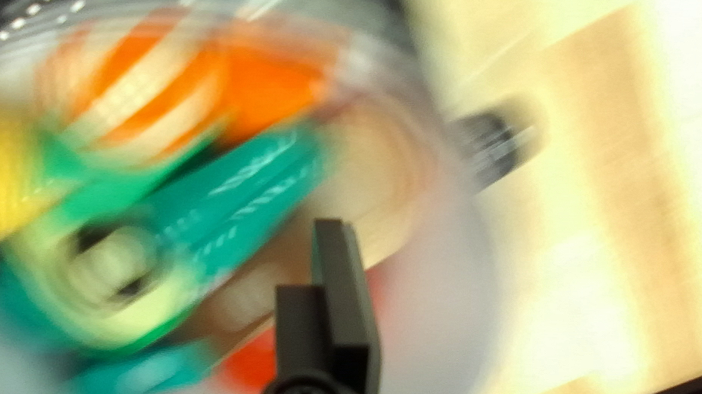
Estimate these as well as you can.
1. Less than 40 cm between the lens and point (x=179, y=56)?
Yes.
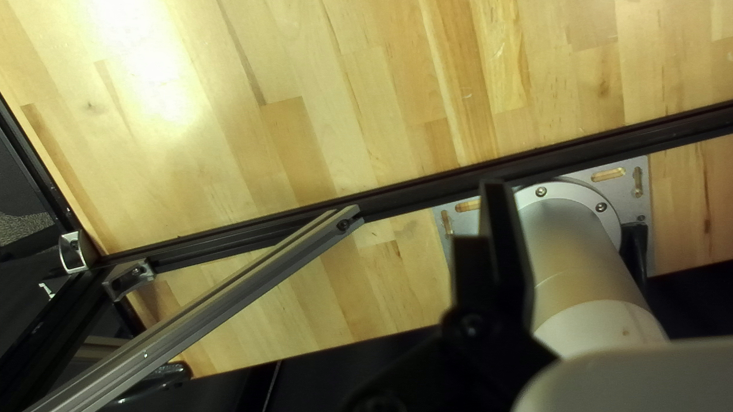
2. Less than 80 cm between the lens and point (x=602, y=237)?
Yes.
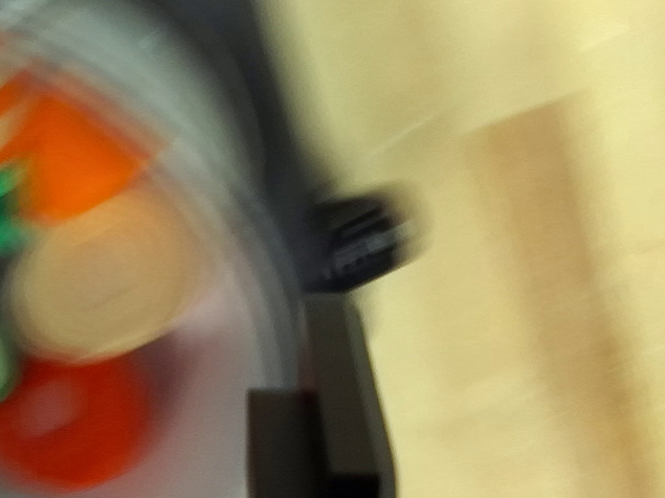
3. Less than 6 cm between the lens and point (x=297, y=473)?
No.
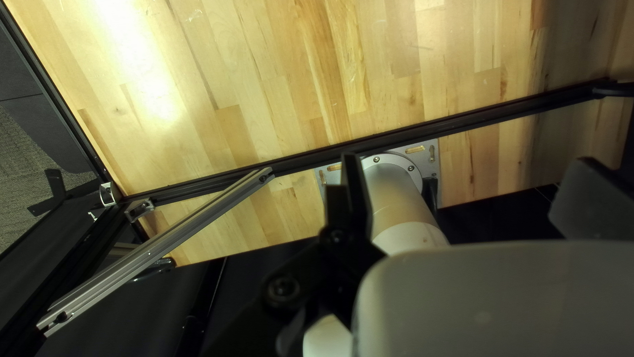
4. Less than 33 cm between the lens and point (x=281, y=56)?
No.
